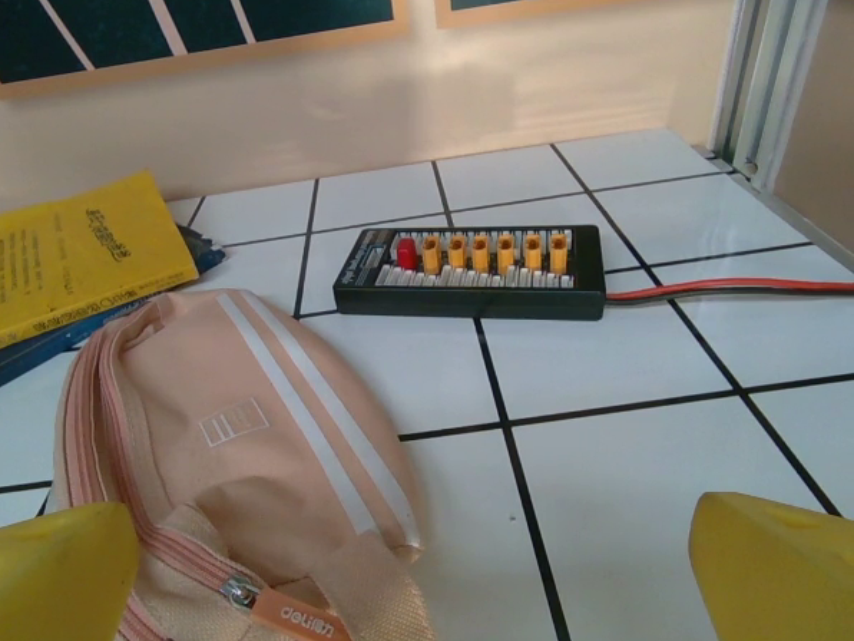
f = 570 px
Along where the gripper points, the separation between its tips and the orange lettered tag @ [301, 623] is 34 millimetres.
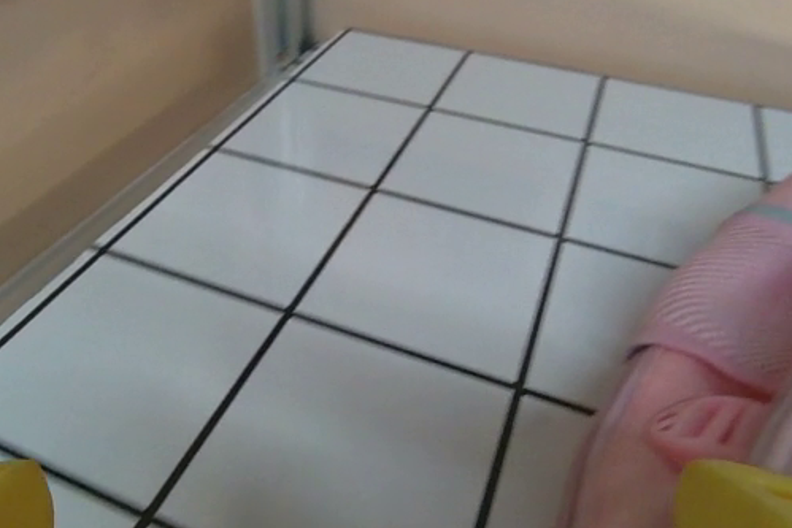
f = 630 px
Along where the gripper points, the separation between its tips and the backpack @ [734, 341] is 114 millimetres.
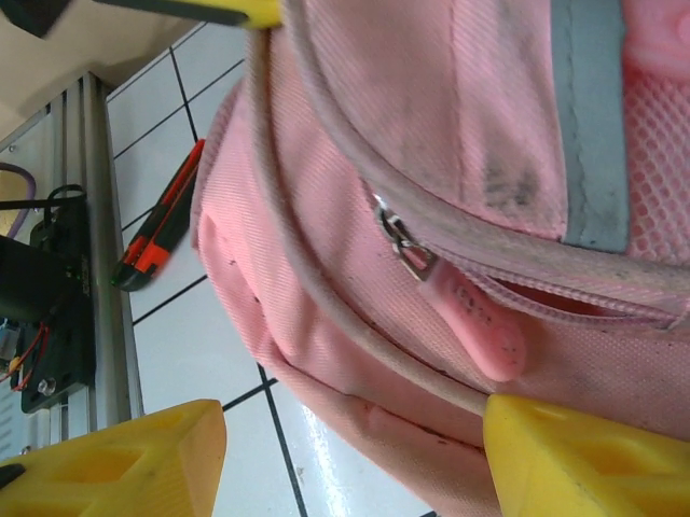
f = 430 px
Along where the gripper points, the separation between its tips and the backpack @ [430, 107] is 8 millimetres.
